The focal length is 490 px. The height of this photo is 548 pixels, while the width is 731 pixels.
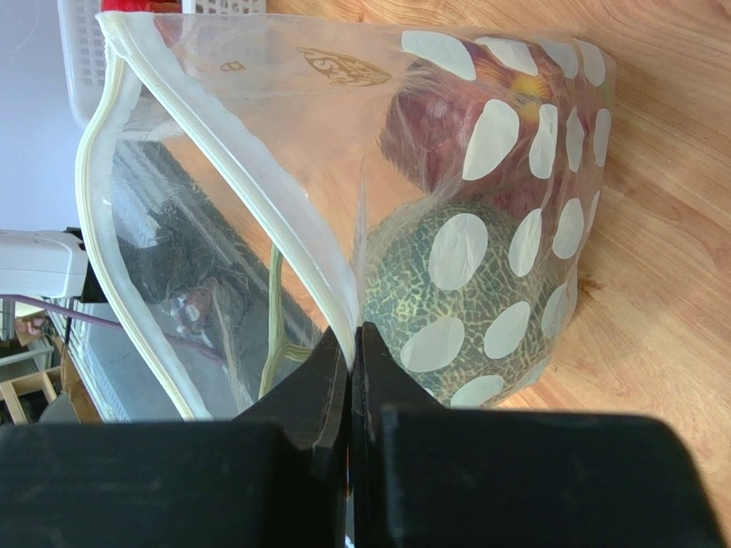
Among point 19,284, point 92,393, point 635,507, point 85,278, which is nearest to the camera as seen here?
point 635,507

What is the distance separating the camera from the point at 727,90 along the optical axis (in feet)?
0.809

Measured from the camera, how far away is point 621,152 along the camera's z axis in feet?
0.925

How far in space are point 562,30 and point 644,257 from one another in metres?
0.142

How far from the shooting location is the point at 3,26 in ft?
1.836

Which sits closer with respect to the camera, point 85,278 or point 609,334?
point 609,334

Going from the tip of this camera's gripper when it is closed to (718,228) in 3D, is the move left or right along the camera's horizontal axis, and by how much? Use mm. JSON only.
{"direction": "right", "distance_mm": 189}

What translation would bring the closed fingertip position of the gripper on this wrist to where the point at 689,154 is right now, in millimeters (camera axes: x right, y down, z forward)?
(176, -79, 112)

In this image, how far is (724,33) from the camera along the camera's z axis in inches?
9.59

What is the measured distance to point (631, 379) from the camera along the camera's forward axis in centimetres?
30.0

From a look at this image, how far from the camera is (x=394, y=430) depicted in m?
0.034

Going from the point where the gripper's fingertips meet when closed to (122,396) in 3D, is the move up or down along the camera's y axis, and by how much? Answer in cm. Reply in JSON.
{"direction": "down", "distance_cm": 20.4}

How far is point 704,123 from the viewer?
0.255 metres

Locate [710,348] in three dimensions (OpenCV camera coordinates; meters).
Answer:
(0.188, 0.040, 0.271)

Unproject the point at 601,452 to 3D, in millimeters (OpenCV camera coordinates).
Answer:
(15, 12, 32)

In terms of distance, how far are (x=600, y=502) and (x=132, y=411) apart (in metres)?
0.952

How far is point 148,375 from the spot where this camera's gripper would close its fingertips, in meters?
0.734

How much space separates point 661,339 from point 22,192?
0.815 m

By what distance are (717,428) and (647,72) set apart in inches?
7.83

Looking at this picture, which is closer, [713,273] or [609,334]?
[713,273]

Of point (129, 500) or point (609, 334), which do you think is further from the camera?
point (609, 334)

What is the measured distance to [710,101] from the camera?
252 mm

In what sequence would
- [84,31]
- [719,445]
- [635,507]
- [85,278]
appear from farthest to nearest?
[84,31], [85,278], [719,445], [635,507]

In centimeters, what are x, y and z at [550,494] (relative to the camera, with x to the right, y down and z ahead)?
(1.2, 1.4, 3.1)

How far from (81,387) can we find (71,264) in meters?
1.140

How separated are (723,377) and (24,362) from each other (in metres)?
4.567

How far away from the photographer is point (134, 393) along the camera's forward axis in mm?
833
